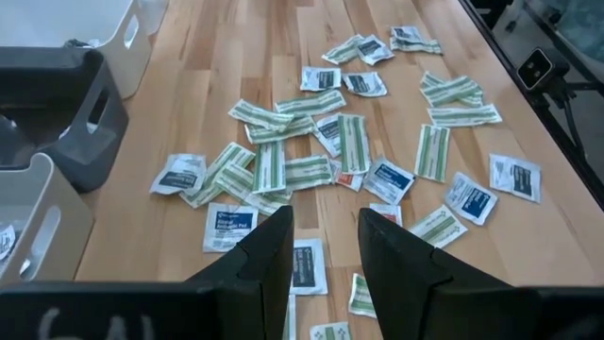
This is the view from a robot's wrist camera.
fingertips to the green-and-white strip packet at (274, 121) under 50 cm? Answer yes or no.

Yes.

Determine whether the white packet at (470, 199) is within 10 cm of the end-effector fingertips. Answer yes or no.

No.

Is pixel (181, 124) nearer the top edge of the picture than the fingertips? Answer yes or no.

Yes.

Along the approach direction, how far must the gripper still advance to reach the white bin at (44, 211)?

10.5 cm.

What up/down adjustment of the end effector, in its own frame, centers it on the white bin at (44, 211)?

Down by 4.9 cm.

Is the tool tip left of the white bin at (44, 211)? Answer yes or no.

No.

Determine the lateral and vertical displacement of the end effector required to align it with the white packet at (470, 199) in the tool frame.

Right by 17.0 cm; down by 8.5 cm.

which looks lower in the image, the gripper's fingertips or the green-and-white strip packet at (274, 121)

The gripper's fingertips.

